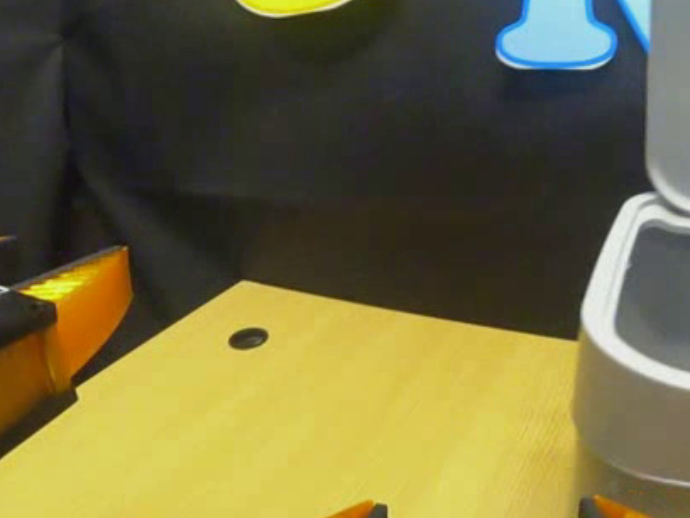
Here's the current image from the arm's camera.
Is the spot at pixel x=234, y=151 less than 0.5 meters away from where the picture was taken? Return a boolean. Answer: false
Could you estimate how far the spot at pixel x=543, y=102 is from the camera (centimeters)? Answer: ~49.2 centimeters
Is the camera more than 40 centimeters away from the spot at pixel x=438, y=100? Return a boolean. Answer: true
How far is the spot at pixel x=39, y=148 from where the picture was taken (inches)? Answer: ~27.8 inches
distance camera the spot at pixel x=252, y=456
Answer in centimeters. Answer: ~48.2 centimeters
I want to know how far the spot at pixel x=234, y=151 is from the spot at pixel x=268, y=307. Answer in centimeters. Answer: ~24.9 centimeters
